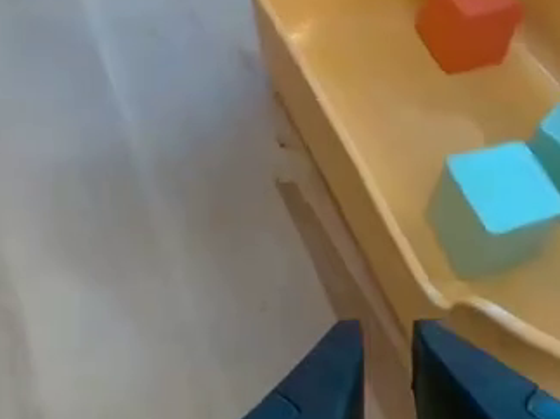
Q1. So which is further, the point at (35, 328) or the point at (240, 38)? Answer in JSON.
A1. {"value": "point at (240, 38)"}

Q2. Give me the range from the camera to the point at (427, 322). Measure in centimeters. Answer in JSON.
A2. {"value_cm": 10.0}

Q3. Determine whether the point at (413, 83) is positioned farther from the camera than the point at (172, 220). Answer in JSON.
A3. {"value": true}

Q4. From where this photo was taken, how far away is the point at (349, 362) (centimeters)? Answer in JSON.
A4. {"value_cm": 8.3}

